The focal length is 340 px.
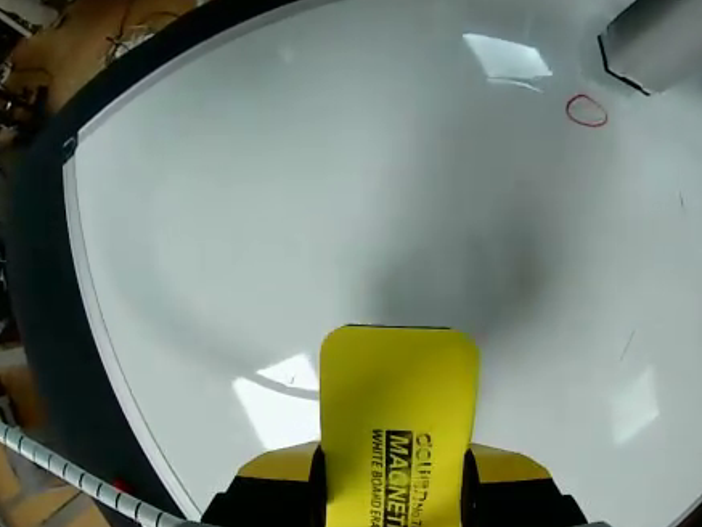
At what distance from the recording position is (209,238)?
0.19m

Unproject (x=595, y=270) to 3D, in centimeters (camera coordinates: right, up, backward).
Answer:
(15.2, -0.1, -17.3)

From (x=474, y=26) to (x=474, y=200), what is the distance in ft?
0.45

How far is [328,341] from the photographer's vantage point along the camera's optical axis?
0.10 meters

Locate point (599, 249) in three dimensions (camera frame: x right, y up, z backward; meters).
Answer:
(0.156, 0.013, -0.173)

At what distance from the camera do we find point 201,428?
18.3cm

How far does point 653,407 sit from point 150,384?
0.36 m

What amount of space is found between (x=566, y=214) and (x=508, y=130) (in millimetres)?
63

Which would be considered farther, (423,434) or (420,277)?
(420,277)

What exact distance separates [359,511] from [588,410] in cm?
17.6

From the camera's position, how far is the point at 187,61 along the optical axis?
199 millimetres

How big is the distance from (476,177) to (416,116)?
5.0 cm

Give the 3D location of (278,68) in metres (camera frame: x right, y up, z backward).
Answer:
(-0.051, 0.128, -0.193)

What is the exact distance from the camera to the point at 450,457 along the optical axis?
8.4 centimetres

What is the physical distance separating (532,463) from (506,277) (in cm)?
12.0

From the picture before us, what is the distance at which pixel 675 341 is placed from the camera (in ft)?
0.54

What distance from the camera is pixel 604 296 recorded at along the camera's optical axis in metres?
0.17

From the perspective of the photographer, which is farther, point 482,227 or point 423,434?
point 482,227

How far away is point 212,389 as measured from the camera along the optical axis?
0.18 m

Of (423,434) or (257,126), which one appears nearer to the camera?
(423,434)

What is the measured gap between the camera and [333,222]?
184 millimetres
